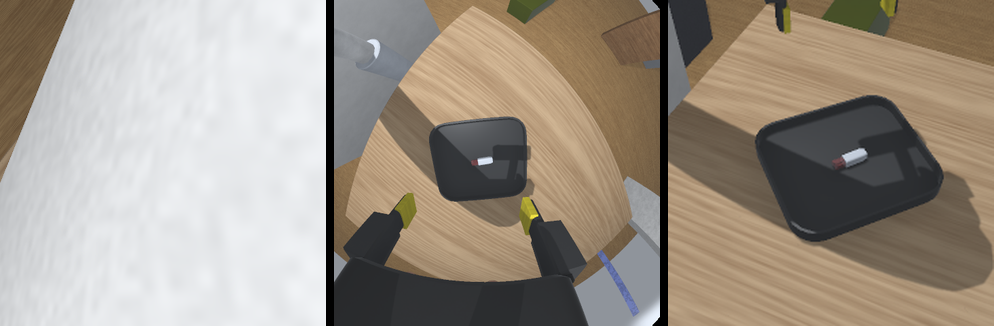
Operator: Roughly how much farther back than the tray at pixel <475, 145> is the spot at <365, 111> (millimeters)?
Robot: 131
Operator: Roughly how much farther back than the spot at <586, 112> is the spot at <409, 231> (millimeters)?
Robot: 57
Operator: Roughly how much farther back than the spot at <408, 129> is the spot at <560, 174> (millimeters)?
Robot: 86
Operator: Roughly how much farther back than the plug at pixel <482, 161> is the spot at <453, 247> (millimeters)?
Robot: 104
